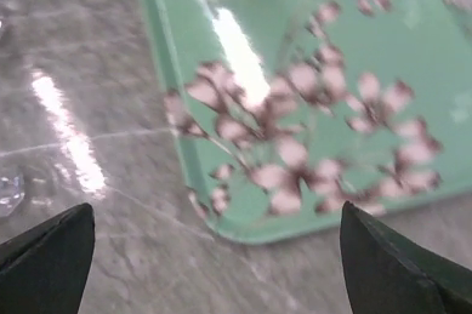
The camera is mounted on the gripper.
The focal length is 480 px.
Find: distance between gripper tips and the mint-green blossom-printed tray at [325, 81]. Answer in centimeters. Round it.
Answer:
Roughly 22 cm
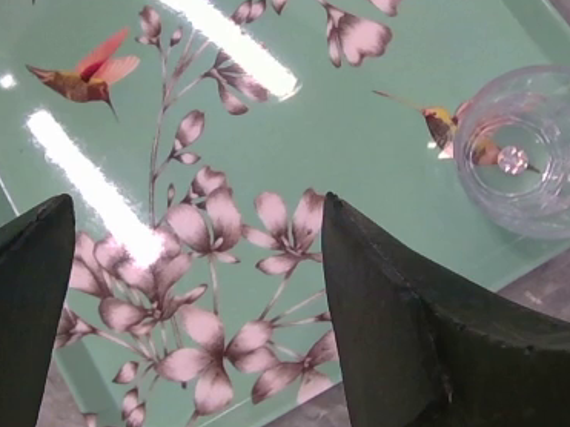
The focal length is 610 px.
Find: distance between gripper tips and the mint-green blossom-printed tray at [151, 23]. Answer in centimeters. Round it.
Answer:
Roughly 21 cm
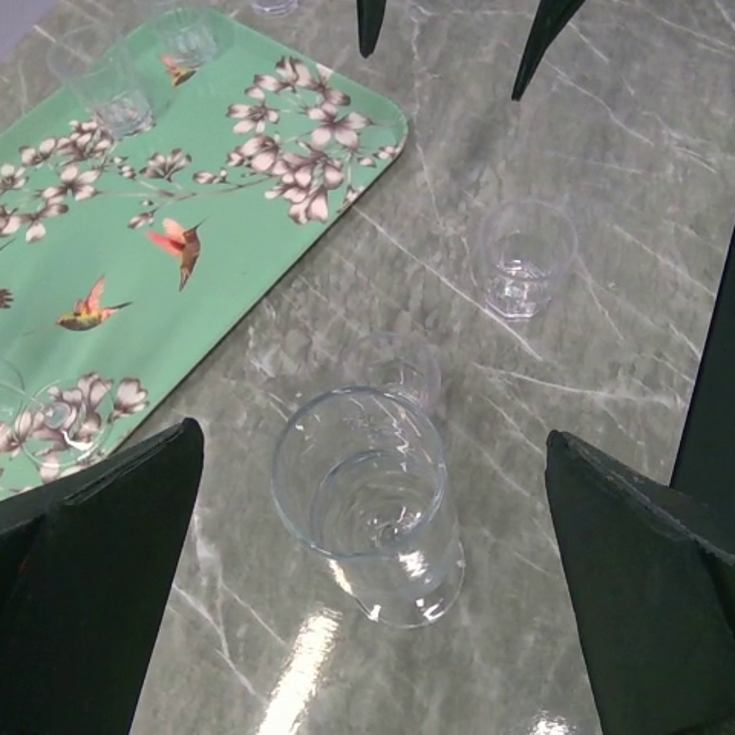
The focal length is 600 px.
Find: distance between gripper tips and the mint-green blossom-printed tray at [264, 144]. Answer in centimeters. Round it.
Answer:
Roughly 44 cm
